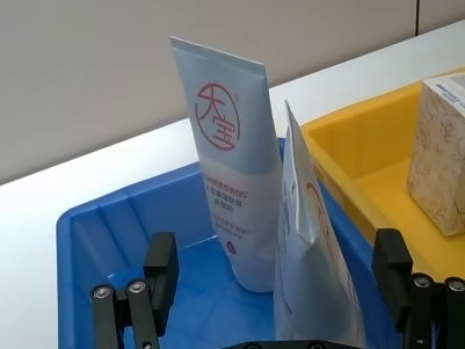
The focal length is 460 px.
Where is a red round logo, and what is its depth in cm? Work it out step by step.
Location: (218, 120)
Edge pixels: (205, 85), (230, 150)
Span in pixels = √((230 − 205)² + (150 − 85)²) = 70 px
Real span ≈ 3.6 cm
Depth = focal length × real span / span in pixels = 460 × 3.6 / 70 = 23.7 cm
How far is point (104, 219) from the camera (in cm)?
32.7
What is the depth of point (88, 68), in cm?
46.2
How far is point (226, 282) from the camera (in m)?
0.333
